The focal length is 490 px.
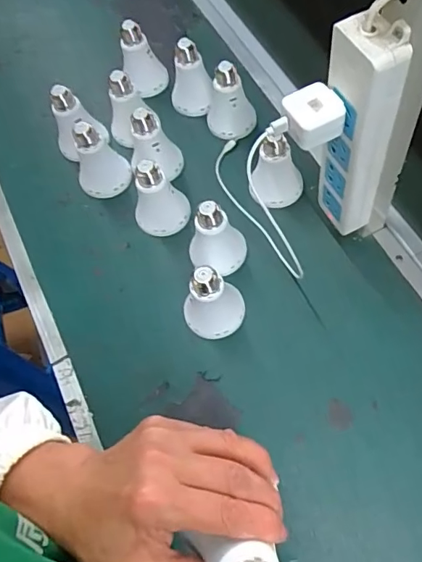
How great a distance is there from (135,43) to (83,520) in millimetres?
594

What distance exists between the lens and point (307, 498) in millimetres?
452

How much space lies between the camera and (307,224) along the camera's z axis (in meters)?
0.576

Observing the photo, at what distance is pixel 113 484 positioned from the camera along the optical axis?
0.259 metres

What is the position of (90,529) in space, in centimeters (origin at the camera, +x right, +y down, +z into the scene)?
(-6.1, 12.8, 25.9)

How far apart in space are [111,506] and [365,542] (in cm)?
28.5

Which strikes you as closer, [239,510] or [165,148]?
[239,510]

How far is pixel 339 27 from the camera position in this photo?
35.2 cm

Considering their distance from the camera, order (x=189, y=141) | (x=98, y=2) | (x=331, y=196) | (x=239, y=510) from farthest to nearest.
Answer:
1. (x=98, y=2)
2. (x=189, y=141)
3. (x=331, y=196)
4. (x=239, y=510)

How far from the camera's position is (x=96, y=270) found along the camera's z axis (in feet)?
1.973

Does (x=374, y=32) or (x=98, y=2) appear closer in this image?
(x=374, y=32)

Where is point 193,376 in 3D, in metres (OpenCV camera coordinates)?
(-0.017, 0.099, 0.512)

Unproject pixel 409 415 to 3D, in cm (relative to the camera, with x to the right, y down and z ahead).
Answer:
(19.7, 13.4, 47.2)

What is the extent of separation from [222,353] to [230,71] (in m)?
0.332

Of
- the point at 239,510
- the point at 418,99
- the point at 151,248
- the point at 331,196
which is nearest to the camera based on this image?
the point at 239,510

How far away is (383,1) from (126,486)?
0.344 meters

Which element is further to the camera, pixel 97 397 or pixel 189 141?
pixel 189 141

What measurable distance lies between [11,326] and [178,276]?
902mm

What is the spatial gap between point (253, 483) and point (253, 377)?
9.79 inches

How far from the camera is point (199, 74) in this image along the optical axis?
63.8 cm

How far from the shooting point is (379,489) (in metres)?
0.446

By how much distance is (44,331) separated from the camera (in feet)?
1.846

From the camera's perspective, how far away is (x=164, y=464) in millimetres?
252
